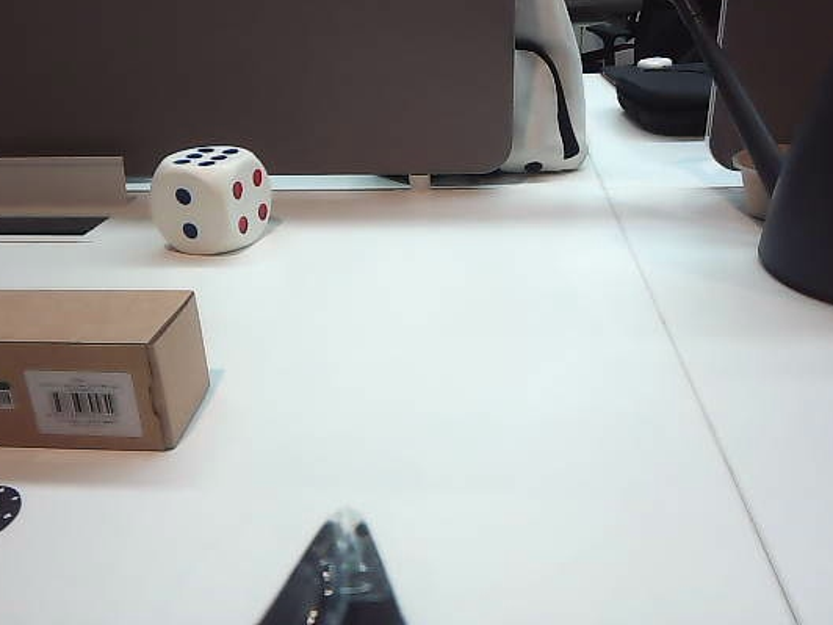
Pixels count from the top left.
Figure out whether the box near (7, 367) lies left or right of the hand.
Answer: left
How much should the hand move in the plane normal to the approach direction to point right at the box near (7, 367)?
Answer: left by 8.3 in / down by 6.7 in
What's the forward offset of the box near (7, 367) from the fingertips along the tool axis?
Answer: 8.8 in
